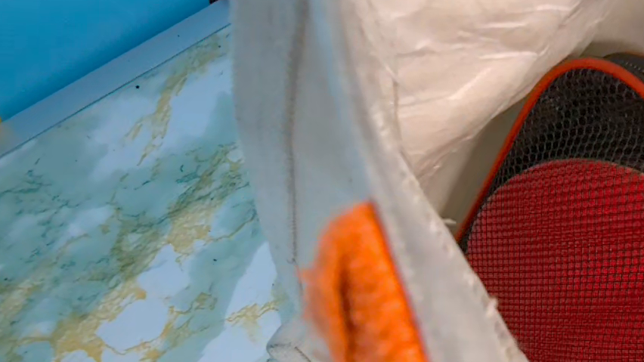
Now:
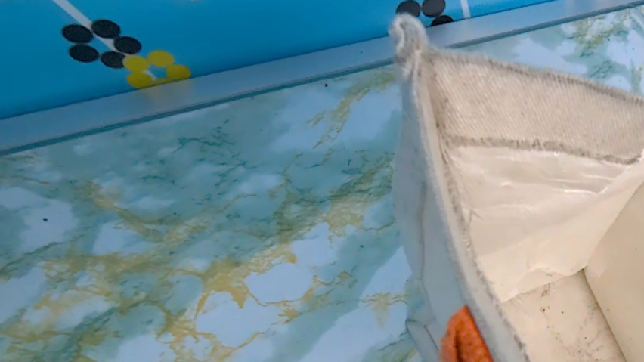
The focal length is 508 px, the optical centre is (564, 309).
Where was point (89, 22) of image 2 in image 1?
out of view
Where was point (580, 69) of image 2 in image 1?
out of view
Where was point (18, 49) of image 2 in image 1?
out of view
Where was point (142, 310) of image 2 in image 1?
out of view
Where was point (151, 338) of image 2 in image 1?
out of view
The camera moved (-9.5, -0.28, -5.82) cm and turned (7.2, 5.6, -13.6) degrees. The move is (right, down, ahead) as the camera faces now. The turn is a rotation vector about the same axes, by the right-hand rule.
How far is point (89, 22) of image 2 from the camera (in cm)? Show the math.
Same point in image 1: out of view, so can't triangulate
Depth by eye ≈ 31.2 cm
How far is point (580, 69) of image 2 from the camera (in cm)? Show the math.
Same point in image 1: out of view, so can't triangulate
Depth by eye ≈ 44.4 cm
